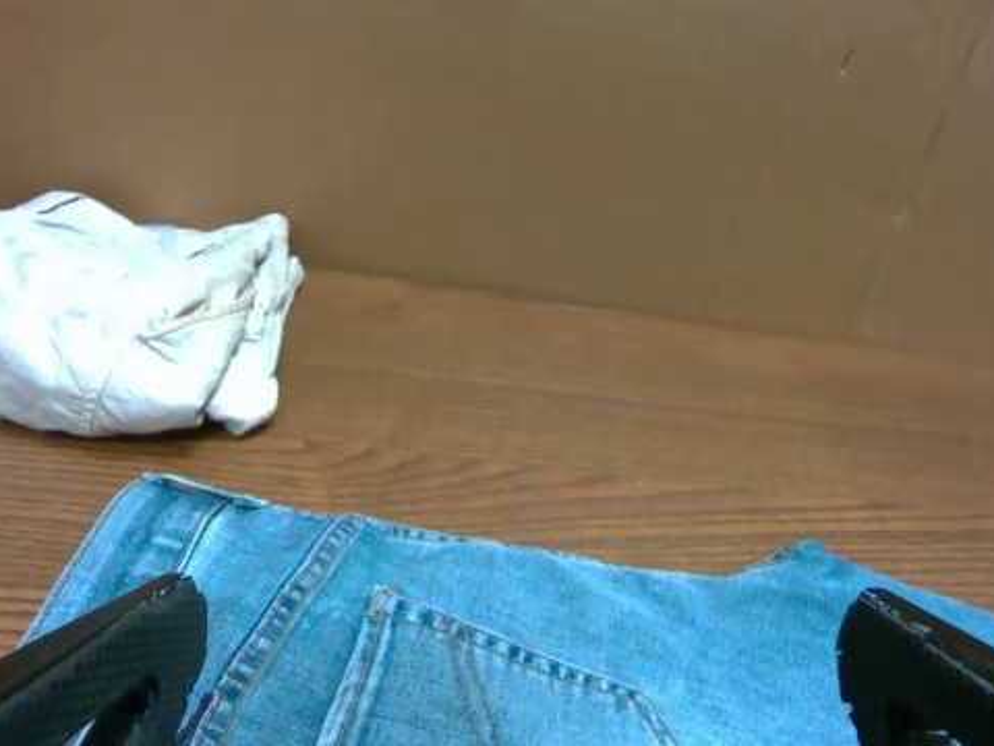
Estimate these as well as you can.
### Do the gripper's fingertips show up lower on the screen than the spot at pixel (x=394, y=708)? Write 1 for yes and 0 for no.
0.

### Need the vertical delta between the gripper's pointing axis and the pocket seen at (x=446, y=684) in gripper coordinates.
Down by 14.5 cm.

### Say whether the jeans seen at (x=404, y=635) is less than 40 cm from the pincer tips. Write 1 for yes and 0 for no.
1

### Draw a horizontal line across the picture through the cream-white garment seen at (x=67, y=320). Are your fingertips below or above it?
Below.

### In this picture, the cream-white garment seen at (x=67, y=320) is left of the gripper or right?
Left.

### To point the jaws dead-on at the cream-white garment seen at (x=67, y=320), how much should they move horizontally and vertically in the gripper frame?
Left by 25.1 cm and down by 6.0 cm.

